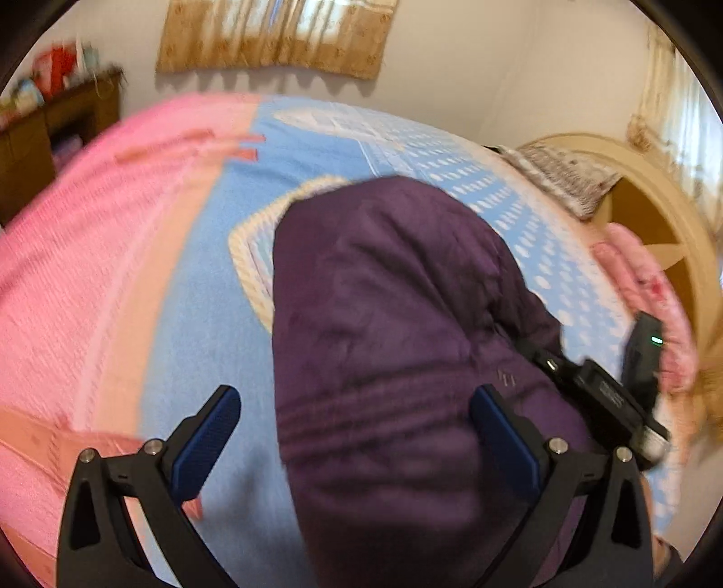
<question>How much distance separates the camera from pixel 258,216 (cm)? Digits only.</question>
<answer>26.7</answer>
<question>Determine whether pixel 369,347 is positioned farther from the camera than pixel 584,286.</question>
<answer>Nope.</answer>
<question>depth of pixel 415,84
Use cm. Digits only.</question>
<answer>141.7</answer>
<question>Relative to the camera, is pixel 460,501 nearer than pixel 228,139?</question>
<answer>Yep.</answer>
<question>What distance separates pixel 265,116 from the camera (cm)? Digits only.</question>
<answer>54.2</answer>
